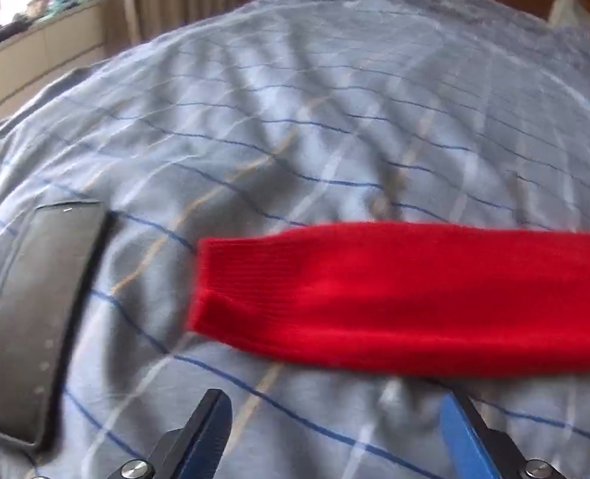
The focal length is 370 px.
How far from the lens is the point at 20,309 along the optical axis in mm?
169

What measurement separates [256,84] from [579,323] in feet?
1.14

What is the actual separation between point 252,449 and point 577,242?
24.4cm

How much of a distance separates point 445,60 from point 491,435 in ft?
1.82

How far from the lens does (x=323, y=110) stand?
30.3cm

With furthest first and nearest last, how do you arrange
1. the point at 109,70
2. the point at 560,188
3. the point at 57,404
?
the point at 109,70 > the point at 560,188 > the point at 57,404

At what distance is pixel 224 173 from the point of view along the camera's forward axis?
0.787 feet

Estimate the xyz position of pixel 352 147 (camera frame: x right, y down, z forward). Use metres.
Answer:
(0.041, -0.069, 0.264)

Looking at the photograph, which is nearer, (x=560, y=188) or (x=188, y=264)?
(x=188, y=264)

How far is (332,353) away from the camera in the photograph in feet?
0.51

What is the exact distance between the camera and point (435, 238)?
0.651ft

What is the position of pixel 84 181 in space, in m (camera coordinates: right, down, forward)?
(-0.158, -0.049, 0.243)

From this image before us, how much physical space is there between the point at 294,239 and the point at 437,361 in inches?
3.79

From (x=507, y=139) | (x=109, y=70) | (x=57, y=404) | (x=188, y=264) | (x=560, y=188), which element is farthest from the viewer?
(x=109, y=70)

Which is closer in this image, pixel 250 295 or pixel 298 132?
pixel 250 295

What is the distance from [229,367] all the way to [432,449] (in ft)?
0.30

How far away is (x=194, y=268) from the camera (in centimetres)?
18.6

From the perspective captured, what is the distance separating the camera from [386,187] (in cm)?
23.5

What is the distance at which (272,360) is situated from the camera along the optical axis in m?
0.15

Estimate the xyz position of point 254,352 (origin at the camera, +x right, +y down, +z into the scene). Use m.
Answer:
(-0.018, 0.049, 0.155)

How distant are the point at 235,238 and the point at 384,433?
0.414 ft

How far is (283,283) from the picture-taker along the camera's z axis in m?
0.18
